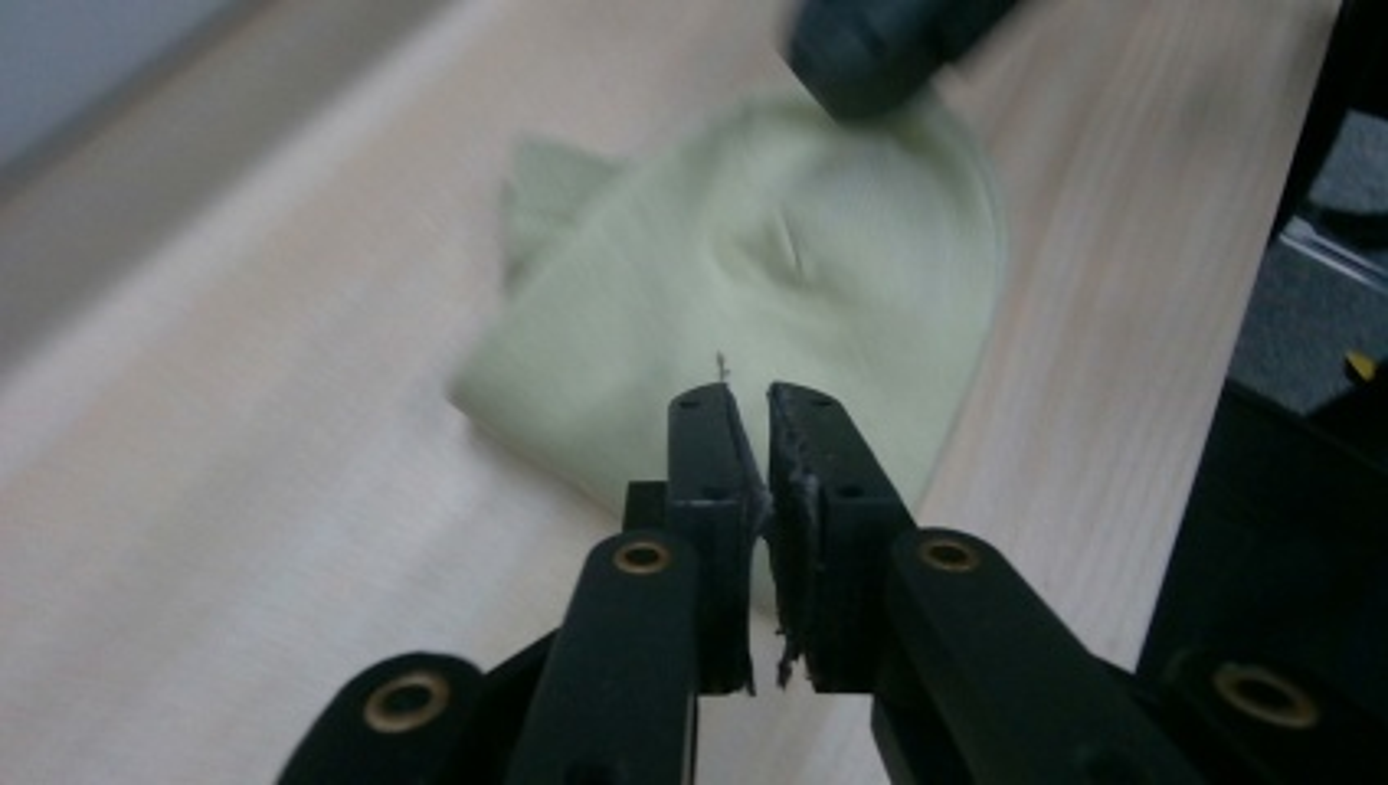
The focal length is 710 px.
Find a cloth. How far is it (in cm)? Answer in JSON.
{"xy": [764, 256], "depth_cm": 14.2}
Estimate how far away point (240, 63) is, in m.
0.160
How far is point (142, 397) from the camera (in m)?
0.135
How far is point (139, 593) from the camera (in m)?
0.124
